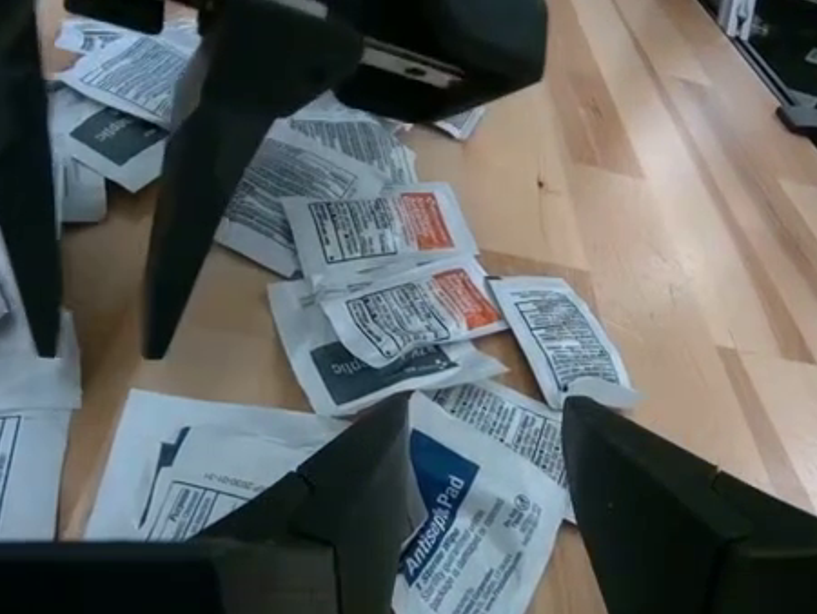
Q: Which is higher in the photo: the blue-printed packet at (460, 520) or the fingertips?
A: The fingertips
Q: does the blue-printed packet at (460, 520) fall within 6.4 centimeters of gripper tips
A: Yes
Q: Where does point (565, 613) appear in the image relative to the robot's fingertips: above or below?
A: Below
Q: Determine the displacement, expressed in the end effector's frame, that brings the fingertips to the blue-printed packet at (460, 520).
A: 0.5 centimeters to the left / 3.0 centimeters down / 1.1 centimeters forward
